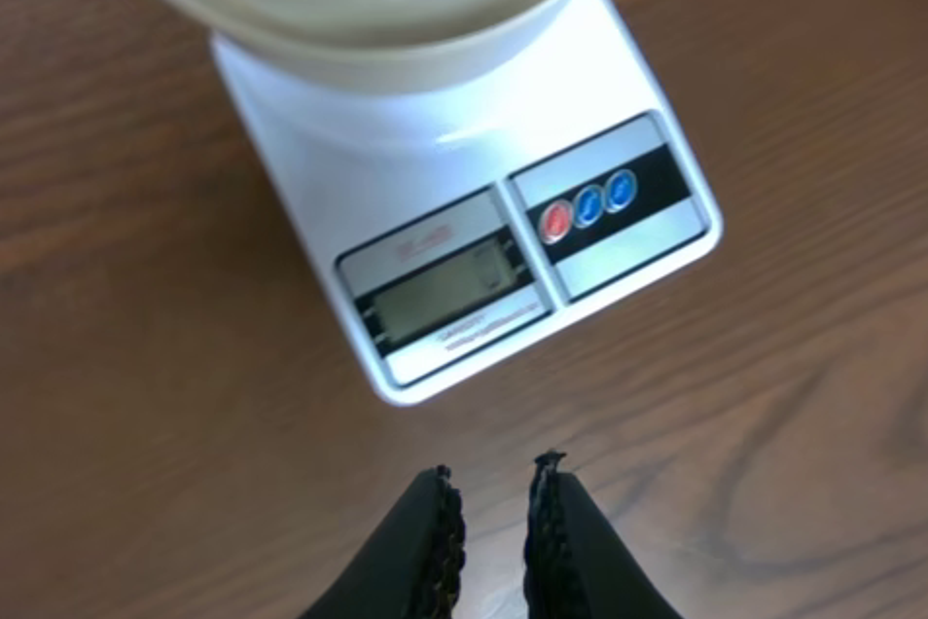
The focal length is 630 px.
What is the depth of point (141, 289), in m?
0.25
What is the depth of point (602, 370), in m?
0.26
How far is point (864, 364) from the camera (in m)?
0.27
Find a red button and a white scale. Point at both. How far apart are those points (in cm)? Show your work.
Red button: pixel (557, 217), depth ≈ 24.6 cm
White scale: pixel (500, 199), depth ≈ 24.3 cm
Difference in the image plane ≈ 2.3 cm
Depth difference = 24.6 - 24.3 = 0.3 cm
Distance = √(difference in the image plane² + depth difference²) = √(2.3² + 0.3²) = 2.3 cm
